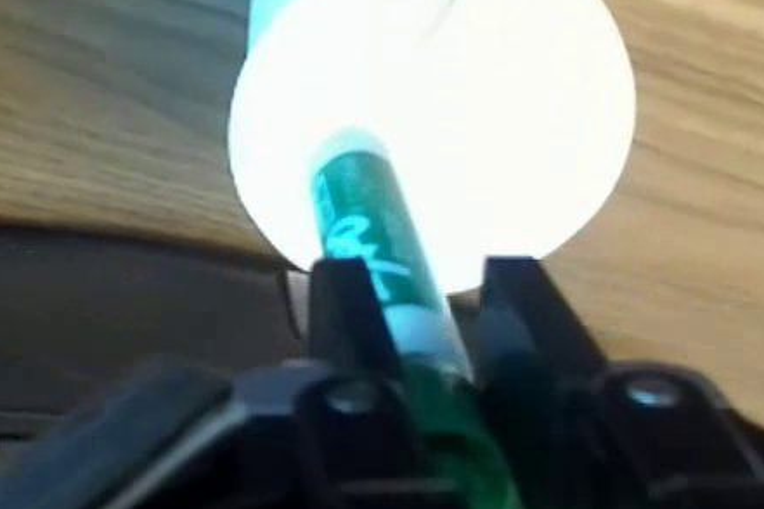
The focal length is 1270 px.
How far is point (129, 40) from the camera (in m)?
0.375
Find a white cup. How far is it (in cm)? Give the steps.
Position in the image: (435, 44)
Edge pixels: (248, 51), (633, 119)
Apparent size = √((633 − 248)² + (119 − 51)²) = 391 px
Actual size ≈ 8.6 cm
Distance from the camera = focal length × actual size / apparent size = 1270 × 8.6 / 391 = 27.9 cm
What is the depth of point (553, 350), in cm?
14.2
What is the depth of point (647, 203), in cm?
41.3
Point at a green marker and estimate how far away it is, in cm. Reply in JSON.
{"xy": [375, 220], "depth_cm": 18.7}
